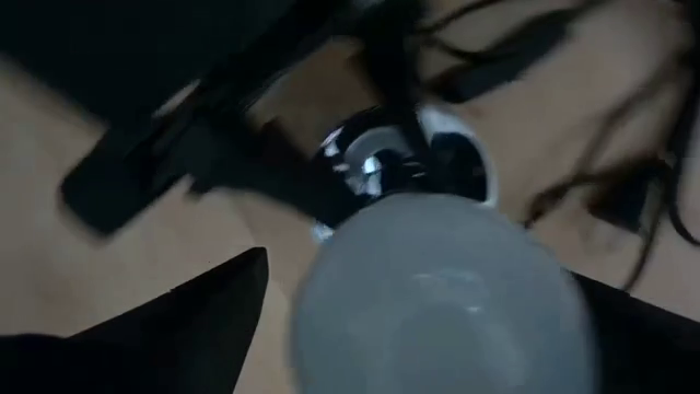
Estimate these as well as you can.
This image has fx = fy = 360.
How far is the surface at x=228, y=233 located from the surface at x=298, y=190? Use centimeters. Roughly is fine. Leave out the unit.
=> 10
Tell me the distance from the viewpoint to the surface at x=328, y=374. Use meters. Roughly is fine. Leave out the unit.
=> 0.07
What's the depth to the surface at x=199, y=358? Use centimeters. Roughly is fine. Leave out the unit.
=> 7
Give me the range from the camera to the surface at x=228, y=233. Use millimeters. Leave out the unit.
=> 212
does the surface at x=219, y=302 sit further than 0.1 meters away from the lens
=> no
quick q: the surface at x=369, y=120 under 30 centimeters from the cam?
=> yes
